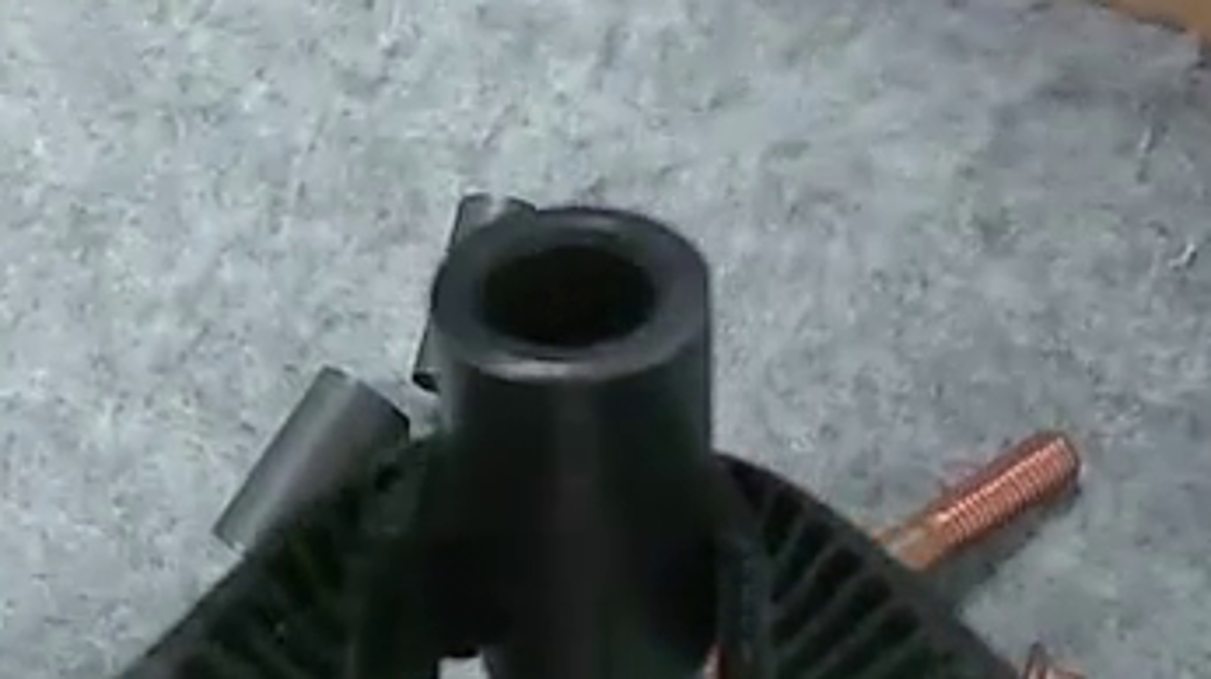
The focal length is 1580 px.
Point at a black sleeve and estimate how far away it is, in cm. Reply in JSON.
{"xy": [575, 432], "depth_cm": 11.2}
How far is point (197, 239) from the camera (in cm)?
29.5
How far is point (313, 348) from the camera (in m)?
0.284
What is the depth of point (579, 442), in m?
0.112
